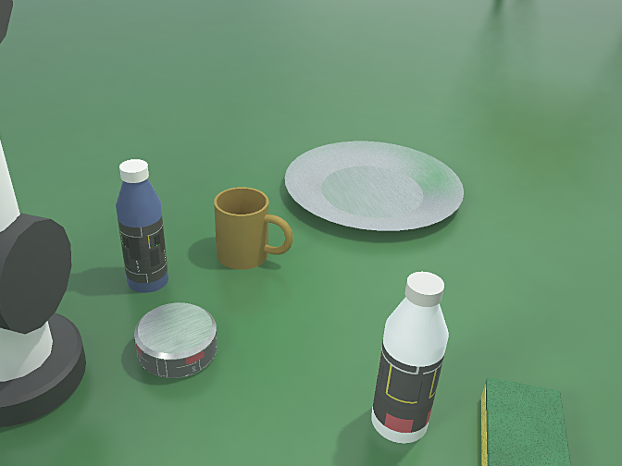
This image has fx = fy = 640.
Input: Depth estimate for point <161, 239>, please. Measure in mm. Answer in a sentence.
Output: It's 733 millimeters away.
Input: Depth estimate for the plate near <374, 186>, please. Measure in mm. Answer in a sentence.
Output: It's 982 millimeters away.
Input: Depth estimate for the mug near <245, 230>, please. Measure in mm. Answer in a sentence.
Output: It's 770 millimeters away.
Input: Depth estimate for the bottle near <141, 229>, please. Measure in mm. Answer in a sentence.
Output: It's 705 millimeters away.
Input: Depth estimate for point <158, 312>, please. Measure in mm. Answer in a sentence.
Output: It's 677 millimeters away.
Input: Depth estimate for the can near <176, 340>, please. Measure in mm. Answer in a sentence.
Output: It's 644 millimeters away.
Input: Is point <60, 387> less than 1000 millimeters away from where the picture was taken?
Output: Yes.
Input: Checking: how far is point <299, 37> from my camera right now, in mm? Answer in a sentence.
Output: The camera is 1576 millimeters from point <299, 37>.
